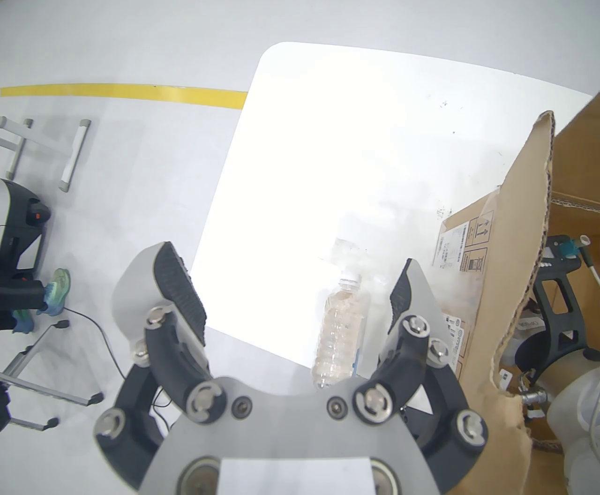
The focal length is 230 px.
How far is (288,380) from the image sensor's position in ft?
3.150

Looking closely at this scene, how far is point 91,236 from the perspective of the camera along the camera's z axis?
1.246m

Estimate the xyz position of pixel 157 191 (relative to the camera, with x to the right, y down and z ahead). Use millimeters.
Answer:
(-725, -319, 1185)

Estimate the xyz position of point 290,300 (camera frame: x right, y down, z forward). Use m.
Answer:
(-0.003, 0.087, 0.393)

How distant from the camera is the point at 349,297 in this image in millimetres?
346

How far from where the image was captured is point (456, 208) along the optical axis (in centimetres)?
35.3

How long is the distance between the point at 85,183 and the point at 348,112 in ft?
5.384

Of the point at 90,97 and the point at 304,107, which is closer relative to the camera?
the point at 304,107

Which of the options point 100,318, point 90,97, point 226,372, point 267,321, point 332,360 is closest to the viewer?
point 332,360

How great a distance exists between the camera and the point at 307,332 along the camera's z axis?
0.382 m

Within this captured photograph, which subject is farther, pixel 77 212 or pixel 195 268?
pixel 77 212

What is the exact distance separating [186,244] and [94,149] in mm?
928

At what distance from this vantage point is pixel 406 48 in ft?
3.259

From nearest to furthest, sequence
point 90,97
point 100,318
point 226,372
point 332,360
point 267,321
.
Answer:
point 332,360 < point 267,321 < point 226,372 < point 100,318 < point 90,97

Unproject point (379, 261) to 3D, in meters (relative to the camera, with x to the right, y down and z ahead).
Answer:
(0.145, 0.018, 0.371)

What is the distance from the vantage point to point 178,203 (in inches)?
45.33

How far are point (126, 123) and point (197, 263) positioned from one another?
55.33 inches

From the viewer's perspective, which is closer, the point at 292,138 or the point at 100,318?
the point at 292,138

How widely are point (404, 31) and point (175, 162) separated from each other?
132.7 centimetres

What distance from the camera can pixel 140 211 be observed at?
119.4cm

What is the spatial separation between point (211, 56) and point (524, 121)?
1.502 metres

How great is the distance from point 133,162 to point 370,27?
1.440m

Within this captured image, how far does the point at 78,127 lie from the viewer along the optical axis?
1361 mm
